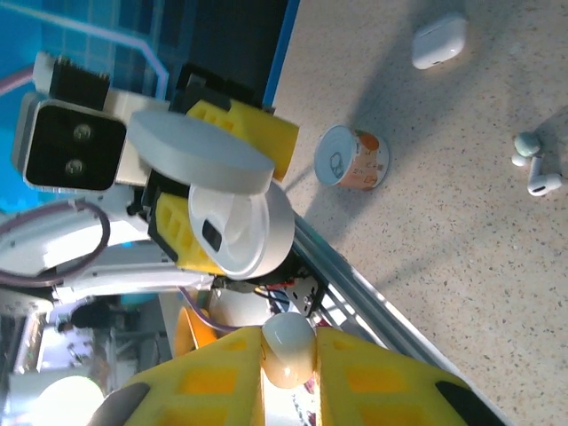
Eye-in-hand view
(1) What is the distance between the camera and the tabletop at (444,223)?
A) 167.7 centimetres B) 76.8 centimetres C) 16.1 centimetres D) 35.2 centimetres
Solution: D) 35.2 centimetres
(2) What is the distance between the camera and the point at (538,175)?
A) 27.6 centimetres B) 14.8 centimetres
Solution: A) 27.6 centimetres
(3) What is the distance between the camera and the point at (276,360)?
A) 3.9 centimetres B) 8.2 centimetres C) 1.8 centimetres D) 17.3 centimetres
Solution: B) 8.2 centimetres
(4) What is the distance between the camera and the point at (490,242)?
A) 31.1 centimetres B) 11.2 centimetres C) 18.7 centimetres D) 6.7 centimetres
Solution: A) 31.1 centimetres
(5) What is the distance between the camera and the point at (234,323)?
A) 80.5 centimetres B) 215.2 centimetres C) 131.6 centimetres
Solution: A) 80.5 centimetres
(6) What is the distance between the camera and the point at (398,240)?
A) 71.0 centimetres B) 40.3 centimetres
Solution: B) 40.3 centimetres
